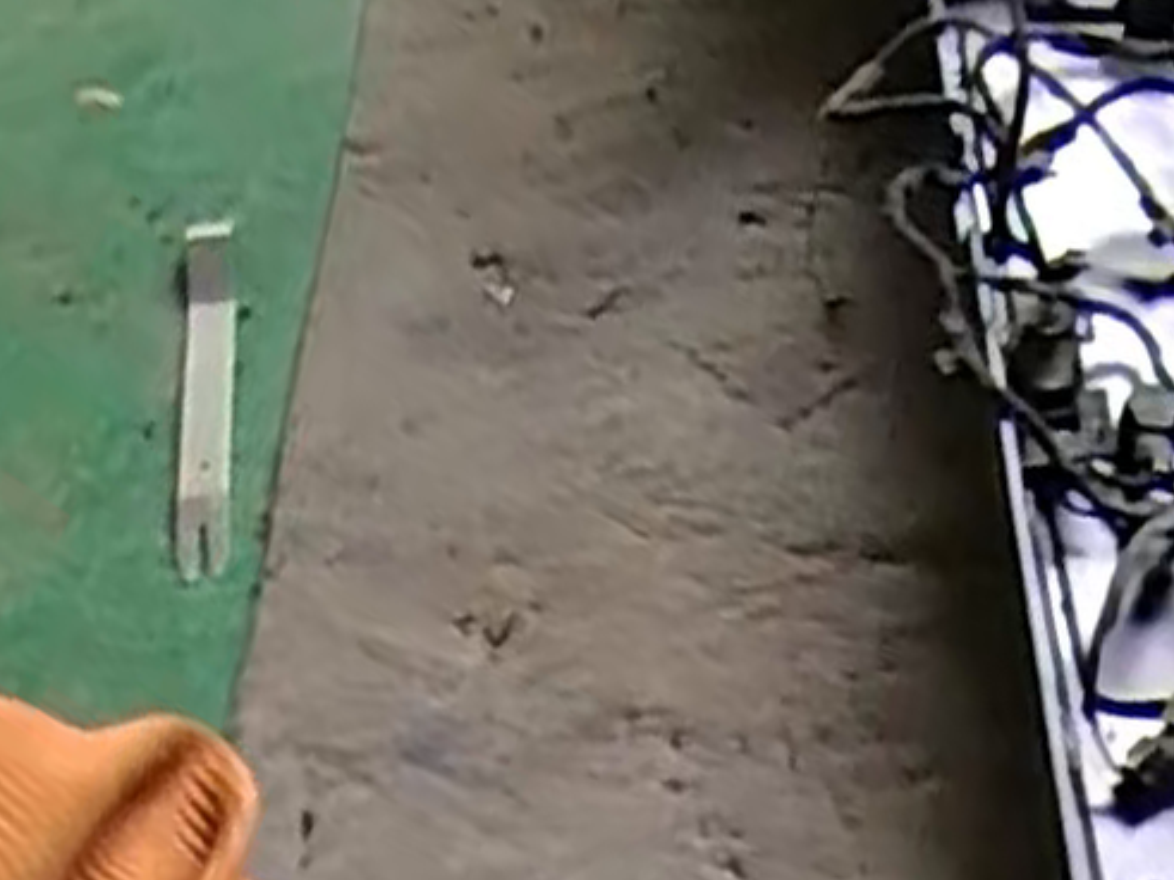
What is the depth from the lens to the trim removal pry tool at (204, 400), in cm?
89.1
